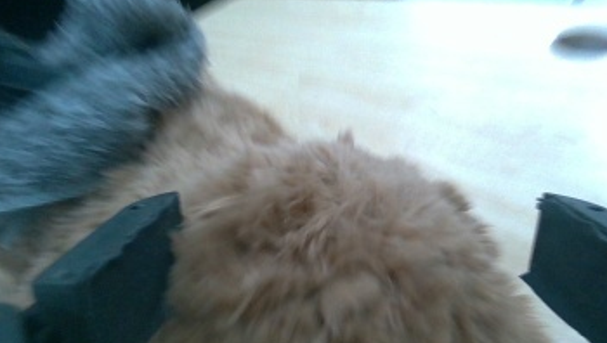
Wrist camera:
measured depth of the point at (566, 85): 28.6 cm
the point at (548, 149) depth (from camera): 24.3 cm
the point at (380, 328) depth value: 6.1 cm
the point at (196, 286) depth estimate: 7.0 cm
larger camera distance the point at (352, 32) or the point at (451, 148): The point at (352, 32)
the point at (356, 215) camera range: 6.9 cm
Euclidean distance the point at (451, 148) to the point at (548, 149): 6.2 cm
